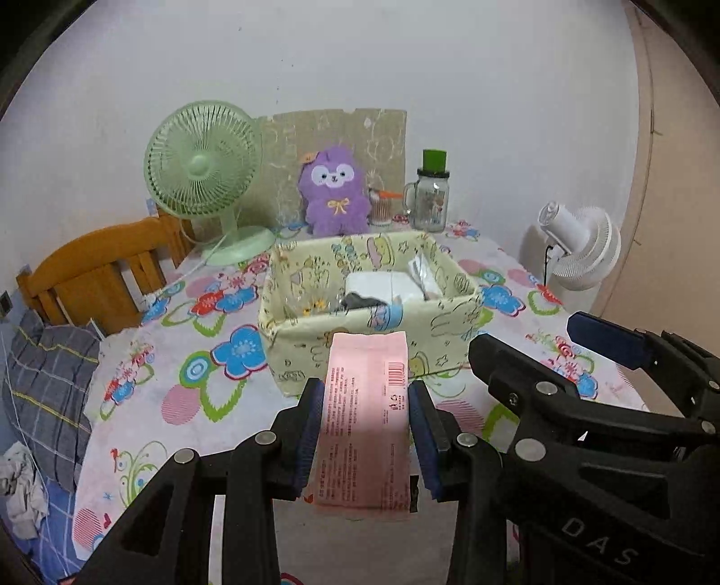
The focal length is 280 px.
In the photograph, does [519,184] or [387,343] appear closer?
[387,343]

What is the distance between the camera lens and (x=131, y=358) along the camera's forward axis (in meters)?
0.290

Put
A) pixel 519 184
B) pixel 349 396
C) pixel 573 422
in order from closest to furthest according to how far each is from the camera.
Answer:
pixel 573 422 → pixel 349 396 → pixel 519 184

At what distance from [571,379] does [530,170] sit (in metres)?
0.704

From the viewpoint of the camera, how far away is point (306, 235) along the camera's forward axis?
0.590 m

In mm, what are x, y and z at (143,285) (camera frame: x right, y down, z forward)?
(-635, -86, 613)

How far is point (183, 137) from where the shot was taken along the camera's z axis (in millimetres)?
301

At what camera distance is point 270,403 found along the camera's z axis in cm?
25.6

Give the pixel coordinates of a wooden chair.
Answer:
(99, 270)

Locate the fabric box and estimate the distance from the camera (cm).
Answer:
[373, 319], 21.1 cm

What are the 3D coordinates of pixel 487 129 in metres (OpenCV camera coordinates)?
(0.333, -0.497, 0.566)

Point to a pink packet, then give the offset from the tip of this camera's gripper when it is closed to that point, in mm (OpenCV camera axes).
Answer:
(366, 419), offset (1, 9, -20)

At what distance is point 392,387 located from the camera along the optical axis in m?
0.120

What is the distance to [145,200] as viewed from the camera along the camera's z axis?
1.658 feet

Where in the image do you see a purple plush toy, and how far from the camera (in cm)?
[335,191], 51.9 cm

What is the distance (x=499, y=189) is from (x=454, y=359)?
660 millimetres

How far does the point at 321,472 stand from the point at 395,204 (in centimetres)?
60.7

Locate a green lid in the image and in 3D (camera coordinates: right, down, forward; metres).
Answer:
(434,161), at (0.148, -0.317, 0.498)

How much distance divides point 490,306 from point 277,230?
0.500m

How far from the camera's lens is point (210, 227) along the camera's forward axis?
1.993ft

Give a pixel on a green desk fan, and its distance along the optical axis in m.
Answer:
(205,180), 0.356 m

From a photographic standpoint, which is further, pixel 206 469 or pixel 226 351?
pixel 226 351

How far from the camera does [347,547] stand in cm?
15.1
